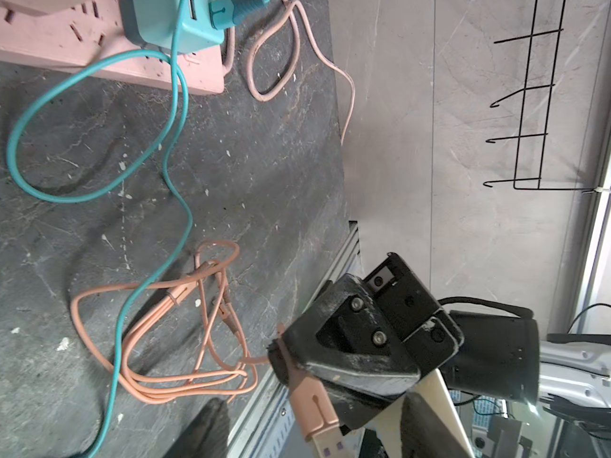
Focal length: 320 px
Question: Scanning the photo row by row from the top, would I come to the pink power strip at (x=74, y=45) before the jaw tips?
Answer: yes

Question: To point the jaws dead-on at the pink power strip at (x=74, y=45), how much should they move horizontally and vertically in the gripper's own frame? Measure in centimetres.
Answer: left: 12.7, up: 9.7

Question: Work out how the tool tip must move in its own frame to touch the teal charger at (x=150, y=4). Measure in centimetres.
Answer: left: 9.3, up: 11.7, forward: 15.3

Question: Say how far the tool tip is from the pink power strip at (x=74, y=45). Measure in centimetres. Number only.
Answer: 20.7

